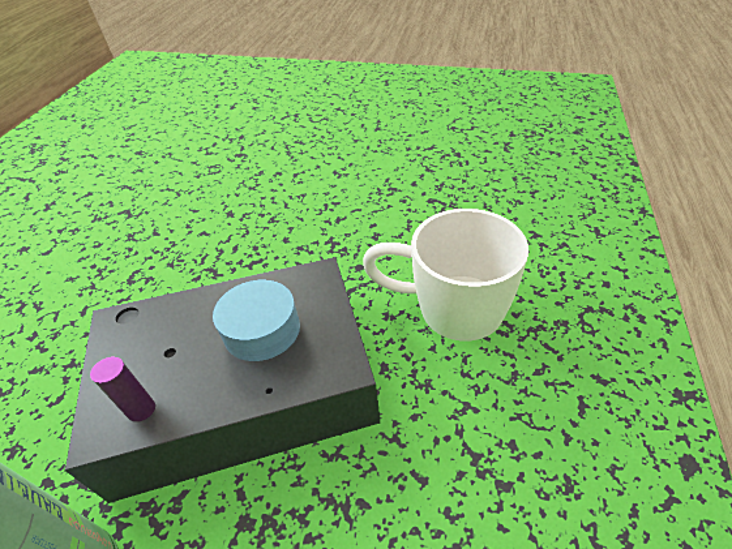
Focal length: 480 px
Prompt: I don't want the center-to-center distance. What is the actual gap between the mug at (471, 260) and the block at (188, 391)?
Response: 2.1 centimeters.

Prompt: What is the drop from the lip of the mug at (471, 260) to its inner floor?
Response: 6.8 centimeters.

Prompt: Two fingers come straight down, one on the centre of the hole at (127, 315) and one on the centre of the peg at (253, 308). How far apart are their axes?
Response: 10.2 centimeters.

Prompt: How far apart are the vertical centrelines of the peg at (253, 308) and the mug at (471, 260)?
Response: 16.2 centimeters.

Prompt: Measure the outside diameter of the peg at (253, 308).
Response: 5.3 centimeters.

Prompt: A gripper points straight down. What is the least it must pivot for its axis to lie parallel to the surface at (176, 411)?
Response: 90 deg.

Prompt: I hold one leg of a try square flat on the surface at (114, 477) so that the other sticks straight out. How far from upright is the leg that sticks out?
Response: 90 deg.

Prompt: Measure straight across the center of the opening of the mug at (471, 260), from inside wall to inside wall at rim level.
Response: 8.1 centimeters.

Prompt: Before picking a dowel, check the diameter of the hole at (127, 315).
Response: 1.6 centimeters.

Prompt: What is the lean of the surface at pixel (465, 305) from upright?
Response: 4 deg.

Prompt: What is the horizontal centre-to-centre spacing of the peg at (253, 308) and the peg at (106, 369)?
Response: 8.7 centimeters.

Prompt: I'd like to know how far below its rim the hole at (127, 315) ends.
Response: 0.3 centimeters.

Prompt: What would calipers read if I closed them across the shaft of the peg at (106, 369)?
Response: 1.7 centimeters.

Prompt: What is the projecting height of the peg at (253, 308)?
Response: 2.4 centimeters.

